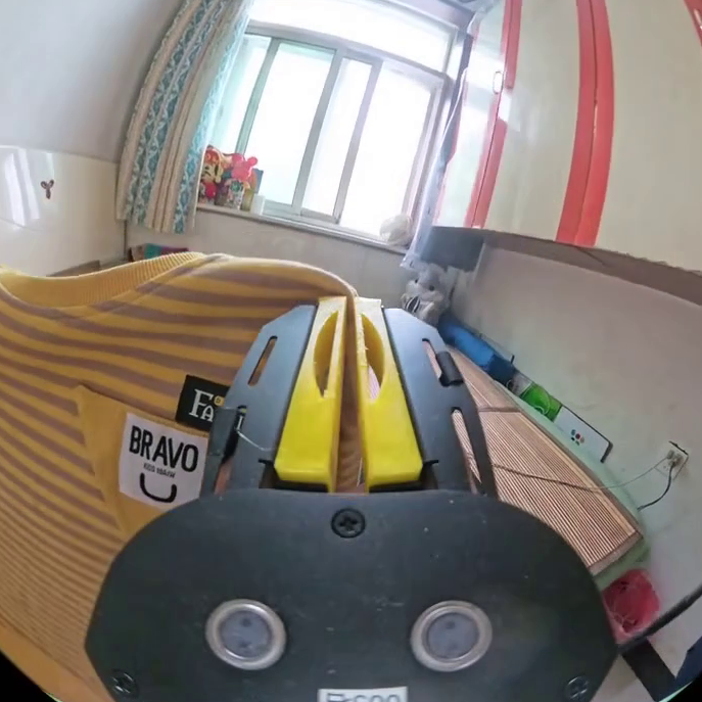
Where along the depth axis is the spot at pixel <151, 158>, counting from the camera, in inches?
53 in.
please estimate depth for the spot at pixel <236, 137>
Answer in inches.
67 in.
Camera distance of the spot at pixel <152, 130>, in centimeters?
128 cm.
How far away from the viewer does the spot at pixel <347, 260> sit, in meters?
1.97 m.
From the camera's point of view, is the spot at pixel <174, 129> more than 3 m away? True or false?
False.
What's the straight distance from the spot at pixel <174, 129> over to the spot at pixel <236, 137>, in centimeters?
54 cm.
